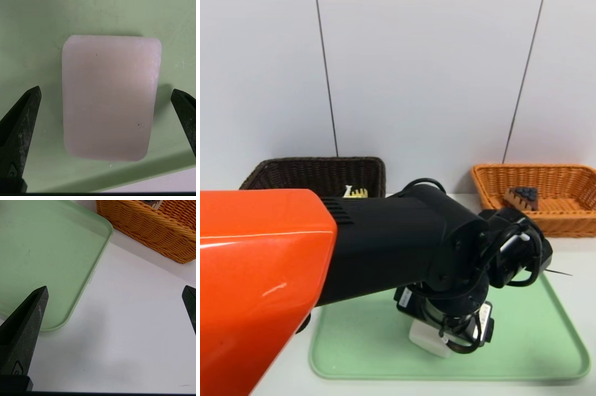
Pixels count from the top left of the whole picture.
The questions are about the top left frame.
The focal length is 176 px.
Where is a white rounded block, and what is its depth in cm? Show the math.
Location: (108, 98)
Endpoints: (108, 160), (112, 35)
Size in the image = √((112 − 108)² + (160 − 35)²) = 125 px
True size ≈ 8.0 cm
Distance from the camera = focal length × true size / size in the image = 176 × 8.0 / 125 = 11.3 cm
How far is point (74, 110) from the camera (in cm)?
11.1
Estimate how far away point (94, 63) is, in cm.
10.1
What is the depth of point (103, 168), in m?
0.156
